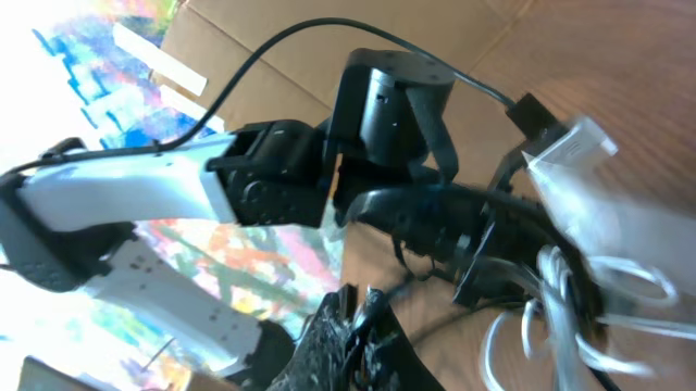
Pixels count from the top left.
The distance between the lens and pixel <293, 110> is 87 centimeters.
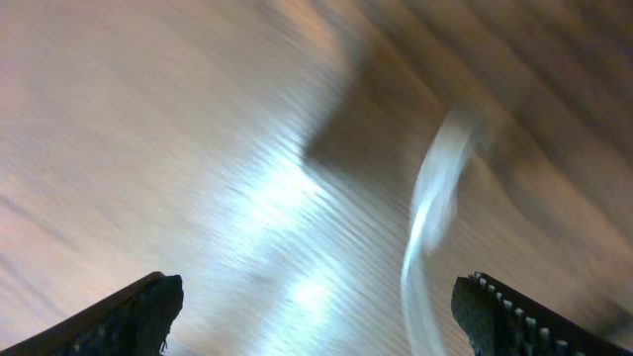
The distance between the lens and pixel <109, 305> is 7 centimeters.
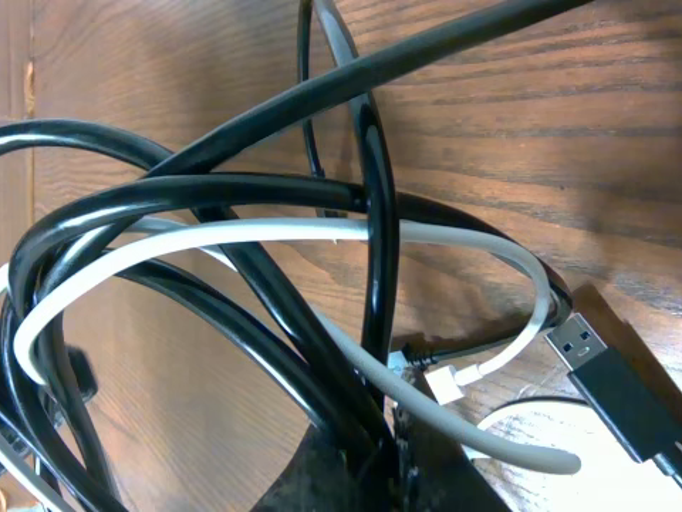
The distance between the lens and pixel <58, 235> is 8 centimeters.
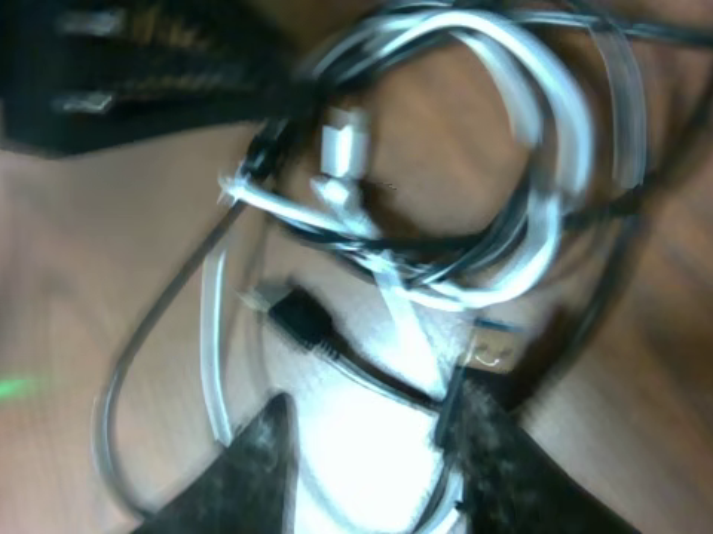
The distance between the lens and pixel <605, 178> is 13 centimeters.
